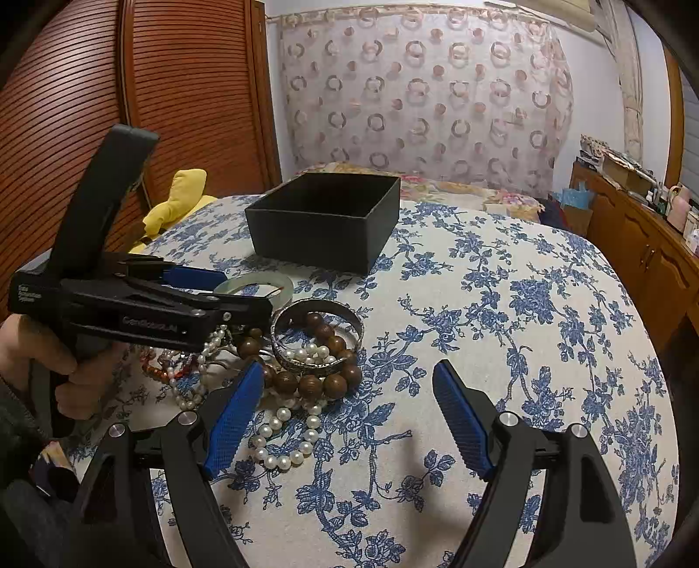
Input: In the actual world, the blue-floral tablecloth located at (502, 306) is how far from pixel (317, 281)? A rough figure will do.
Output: ~6 in
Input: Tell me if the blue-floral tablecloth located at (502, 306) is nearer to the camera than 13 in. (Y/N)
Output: Y
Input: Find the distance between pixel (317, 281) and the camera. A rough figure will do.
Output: ~9 in
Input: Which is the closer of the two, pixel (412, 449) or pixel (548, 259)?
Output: pixel (412, 449)
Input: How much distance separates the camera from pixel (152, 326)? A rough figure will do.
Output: ~4 in
